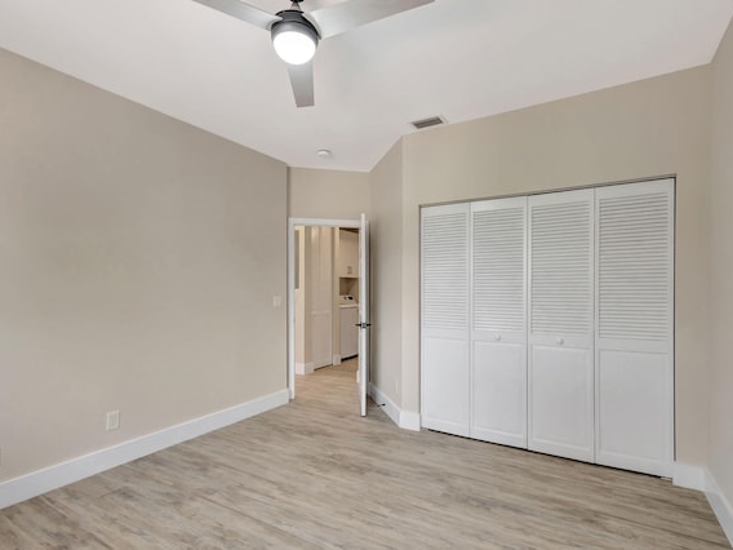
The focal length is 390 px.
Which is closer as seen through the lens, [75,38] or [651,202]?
[75,38]

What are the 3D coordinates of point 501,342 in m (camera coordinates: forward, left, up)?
(3.27, -1.12, -0.56)

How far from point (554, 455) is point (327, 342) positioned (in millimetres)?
3982

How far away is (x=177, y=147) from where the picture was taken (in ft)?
11.1

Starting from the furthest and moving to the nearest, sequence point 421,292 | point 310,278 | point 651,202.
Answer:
point 310,278
point 421,292
point 651,202

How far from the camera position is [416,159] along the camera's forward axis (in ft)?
11.8

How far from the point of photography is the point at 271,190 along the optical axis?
431 cm

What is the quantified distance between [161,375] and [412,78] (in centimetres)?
299

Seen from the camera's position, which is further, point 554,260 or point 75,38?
point 554,260

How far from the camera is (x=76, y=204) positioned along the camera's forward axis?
8.91 ft

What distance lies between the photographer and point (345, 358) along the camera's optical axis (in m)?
6.90

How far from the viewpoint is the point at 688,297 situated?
254 cm

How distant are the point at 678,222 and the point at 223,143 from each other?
373 cm

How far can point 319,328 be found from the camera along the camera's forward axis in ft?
20.4

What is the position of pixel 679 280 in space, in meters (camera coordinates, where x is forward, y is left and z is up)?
(2.57, -2.05, -0.04)

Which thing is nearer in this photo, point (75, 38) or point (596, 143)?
point (75, 38)

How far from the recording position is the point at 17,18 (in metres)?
2.09

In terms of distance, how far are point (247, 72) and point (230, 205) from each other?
1546 mm

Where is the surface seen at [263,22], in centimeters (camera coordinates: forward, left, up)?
(169, 44, 108)

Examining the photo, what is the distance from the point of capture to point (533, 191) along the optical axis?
10.1 feet

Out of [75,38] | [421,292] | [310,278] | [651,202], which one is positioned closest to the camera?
[75,38]

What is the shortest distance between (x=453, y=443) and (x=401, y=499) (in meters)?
0.98

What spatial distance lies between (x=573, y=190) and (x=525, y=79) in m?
0.89
